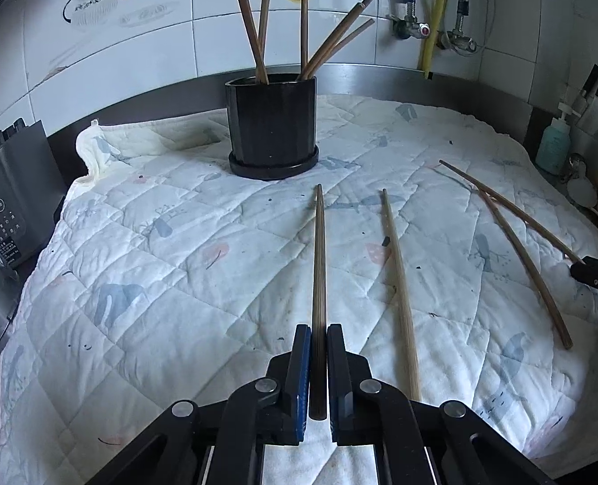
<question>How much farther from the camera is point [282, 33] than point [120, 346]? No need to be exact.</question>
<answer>220 millimetres.</answer>
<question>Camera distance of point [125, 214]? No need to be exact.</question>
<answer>271 millimetres.</answer>
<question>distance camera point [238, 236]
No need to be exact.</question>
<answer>229 millimetres.</answer>
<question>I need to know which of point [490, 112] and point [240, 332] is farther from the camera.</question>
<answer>Point [490, 112].</answer>
